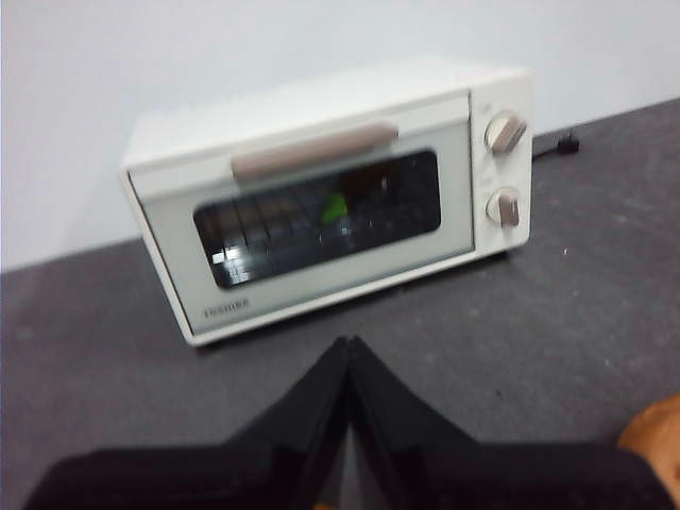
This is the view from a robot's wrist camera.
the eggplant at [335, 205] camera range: 0.457 m
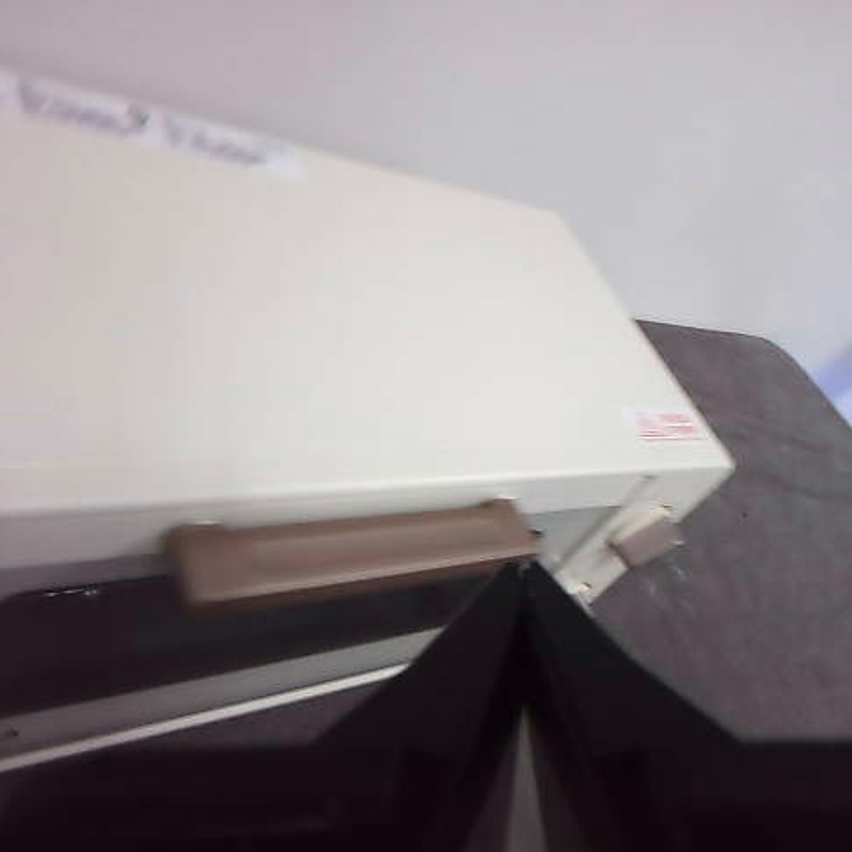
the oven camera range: 0.294 m
